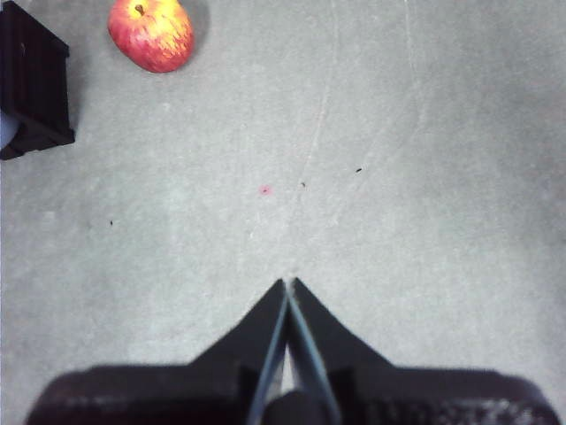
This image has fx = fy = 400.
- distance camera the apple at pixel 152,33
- Roughly 14.1 in.
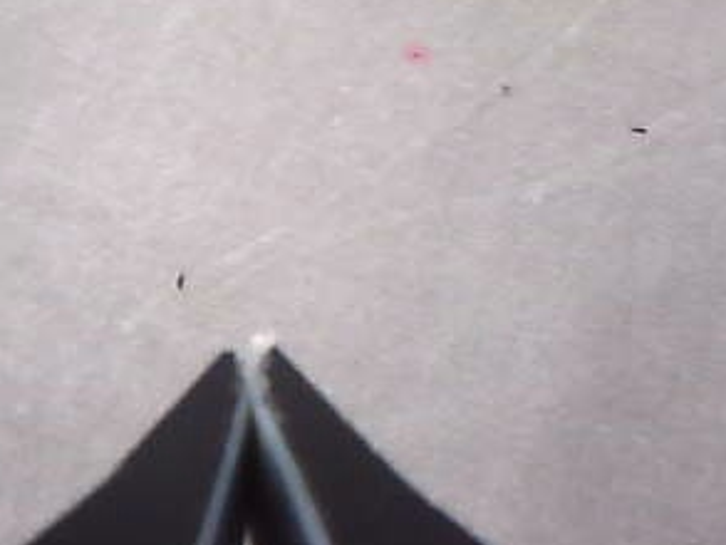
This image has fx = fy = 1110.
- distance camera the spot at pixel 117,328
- Roughly 14.9 in.
